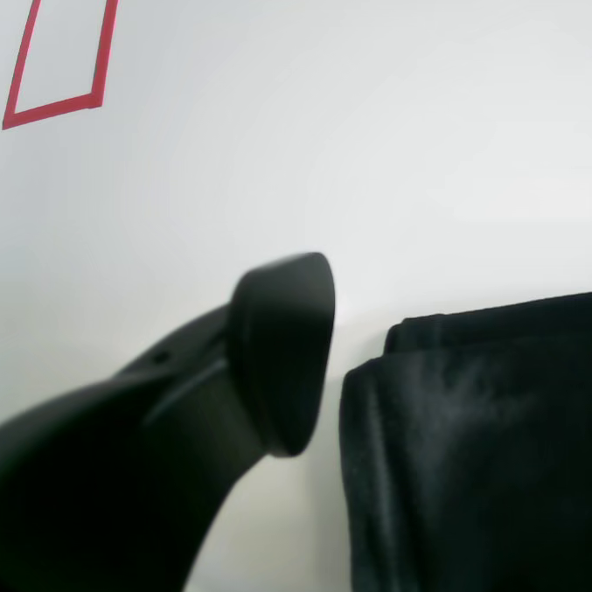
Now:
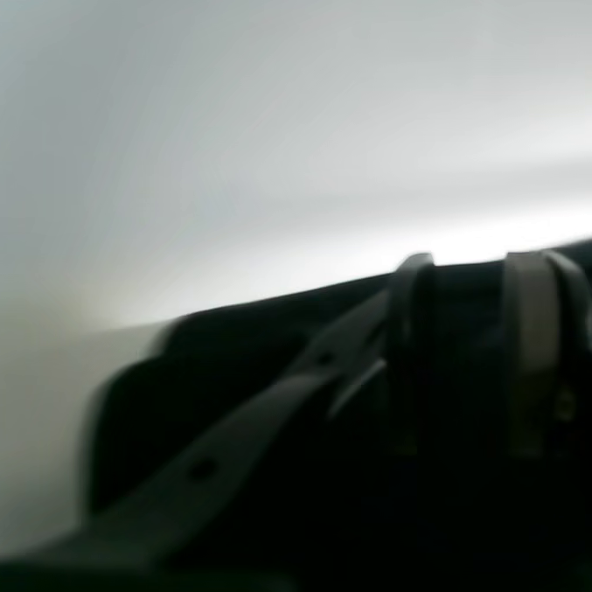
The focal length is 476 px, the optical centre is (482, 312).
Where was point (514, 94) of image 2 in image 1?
out of view
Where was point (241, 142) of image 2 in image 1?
[447, 167]
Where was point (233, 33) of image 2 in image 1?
[443, 73]
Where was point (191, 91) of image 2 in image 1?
[404, 121]
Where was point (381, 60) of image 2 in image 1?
[579, 101]
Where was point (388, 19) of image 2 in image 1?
[587, 65]
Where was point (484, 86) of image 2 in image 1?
out of view
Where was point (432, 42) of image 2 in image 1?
out of view
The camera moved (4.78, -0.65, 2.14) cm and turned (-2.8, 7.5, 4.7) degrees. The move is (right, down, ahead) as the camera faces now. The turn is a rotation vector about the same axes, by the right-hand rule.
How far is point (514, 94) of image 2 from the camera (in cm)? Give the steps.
Same point in image 1: out of view, so can't triangulate
Depth ≈ 17.8 cm
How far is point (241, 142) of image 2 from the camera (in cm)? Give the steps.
Same point in image 1: (447, 167)
Lens distortion: small
Without the rotation = (447, 167) rotated by (2.8, -7.5, -4.7) degrees = (369, 144)
Parallax in x = 369 − 241 = 128 px
Pixels from centre = 369 − 482 = -113 px
Depth = (focal length × move right − pixels from centre × move ahead) ÷ parallax = (476 × 4.78 − (-113) × 2.14) ÷ 128 = (2275.28 − (-241.82)) ÷ 128 = 2517.1 ÷ 128 = 19.7 cm
